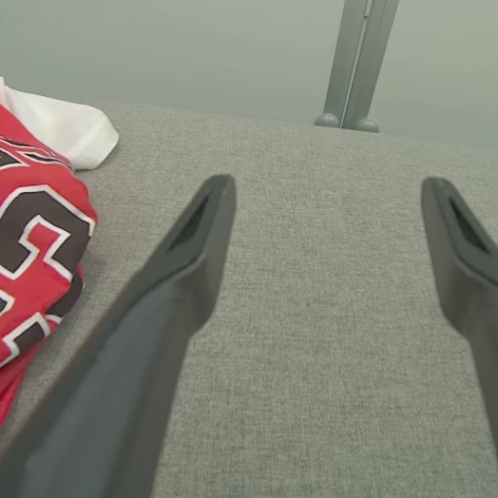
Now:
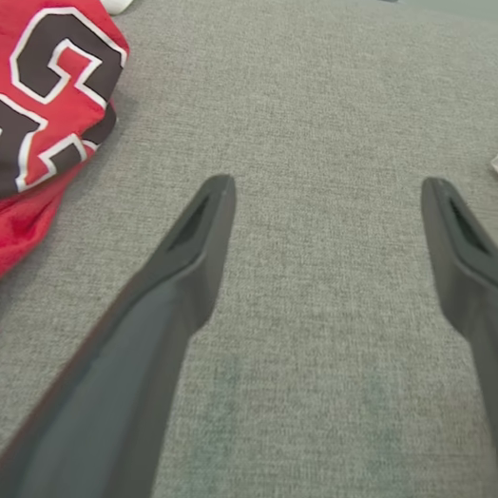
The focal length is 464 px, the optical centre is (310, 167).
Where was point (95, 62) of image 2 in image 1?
[64, 235]
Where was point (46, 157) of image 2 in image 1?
[9, 339]
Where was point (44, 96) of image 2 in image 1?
[13, 271]
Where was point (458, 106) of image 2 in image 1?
[416, 241]
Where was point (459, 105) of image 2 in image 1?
[417, 239]
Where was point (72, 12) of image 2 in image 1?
[45, 189]
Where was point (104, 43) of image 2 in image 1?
[73, 215]
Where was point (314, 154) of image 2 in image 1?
[276, 305]
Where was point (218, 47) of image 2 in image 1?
[186, 197]
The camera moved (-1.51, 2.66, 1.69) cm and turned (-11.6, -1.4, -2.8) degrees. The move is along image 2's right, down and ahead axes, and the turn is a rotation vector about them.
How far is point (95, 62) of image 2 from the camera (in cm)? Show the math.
In image 1: (64, 235)
Lens distortion: small
With the camera's turn undone = (64, 235) rotated by (11.6, 1.4, 2.8) degrees = (79, 129)
Shift in y = 129 - 62 = 67 px
Pixels from centre = 129 - 167 = -38 px
Depth = (focal length * move down - pixels from centre * move ahead) / shift = (464 * 2.66 - (-38) * 1.69) / 67 = (1234.24 - (-64.22)) / 67 = 1298.46 / 67 = 19.4 cm
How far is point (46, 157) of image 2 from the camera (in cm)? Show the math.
In image 1: (9, 339)
Lens distortion: too large to triangulate
Depth ~ 16.6 cm
